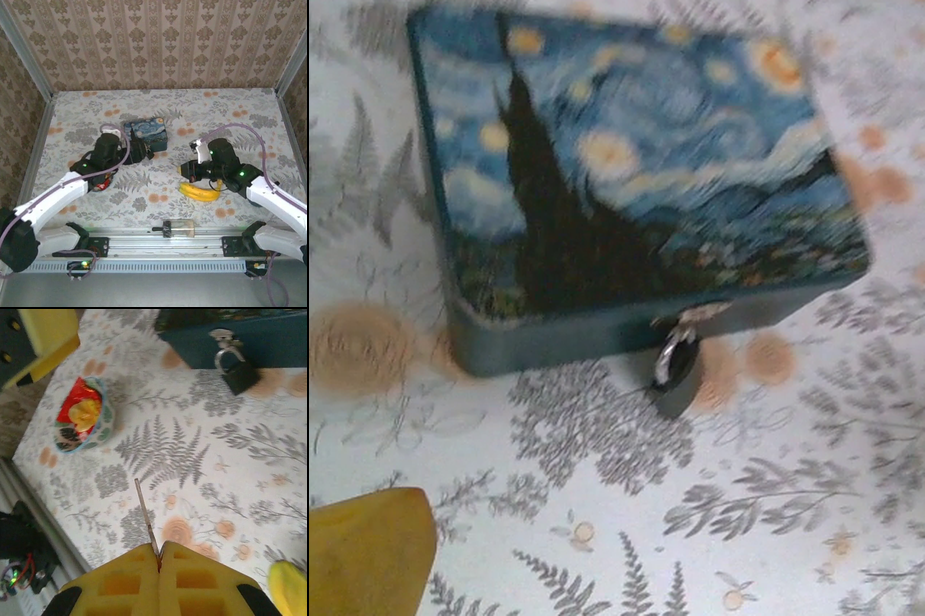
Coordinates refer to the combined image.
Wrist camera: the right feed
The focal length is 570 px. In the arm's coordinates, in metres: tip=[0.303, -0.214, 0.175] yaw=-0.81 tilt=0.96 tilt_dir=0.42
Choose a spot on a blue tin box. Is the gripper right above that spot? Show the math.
Blue tin box: pixel (625, 173)
Spot straight below the gripper: (540, 542)
Offset right in the picture ≈ 0.003 m
Offset up in the picture ≈ 0.125 m
Picture right, in the arm's axes = (cos(yaw), sin(yaw)) = (cos(-0.81), sin(-0.81)) = (0.689, -0.724)
Picture up, in the arm's axes = (-sin(yaw), cos(yaw)) = (0.724, 0.689)
Move = offset right · picture right + offset up · picture up = 0.003 · (0.689, -0.724) + 0.125 · (0.724, 0.689) = (0.093, 0.084) m
Target = tip + move = (0.303, -0.214) + (0.093, 0.084) = (0.396, -0.130) m
Distance to move = √(0.093² + 0.084²) = 0.125 m
Lined up (within 0.02 m)? 0.125 ≥ 0.02, so no
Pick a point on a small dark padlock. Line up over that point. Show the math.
Small dark padlock: pixel (676, 369)
Spot straight below the gripper: (540, 542)
Offset right in the picture ≈ 0.044 m
Offset up in the picture ≈ 0.068 m
Picture right, in the arm's axes = (cos(yaw), sin(yaw)) = (cos(-0.81), sin(-0.81)) = (0.689, -0.724)
Picture up, in the arm's axes = (-sin(yaw), cos(yaw)) = (0.724, 0.689)
Move = offset right · picture right + offset up · picture up = 0.044 · (0.689, -0.724) + 0.068 · (0.724, 0.689) = (0.080, 0.015) m
Target = tip + move = (0.303, -0.214) + (0.080, 0.015) = (0.383, -0.199) m
Distance to move = √(0.080² + 0.015²) = 0.081 m
Lined up before the move (within 0.02 m)? 0.081 ≥ 0.02, so no
